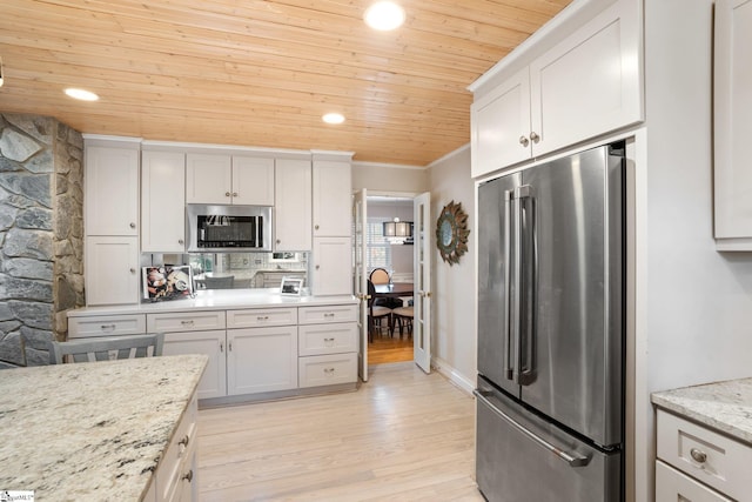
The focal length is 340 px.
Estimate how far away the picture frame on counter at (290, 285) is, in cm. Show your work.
Edges: (280, 285), (303, 285)
Real span ≈ 25.0 cm
Span in the image = 303 − 280 = 23 px
Depth = focal length × real span ÷ span in the image = 340 × 25.0 ÷ 23 = 369.6 cm
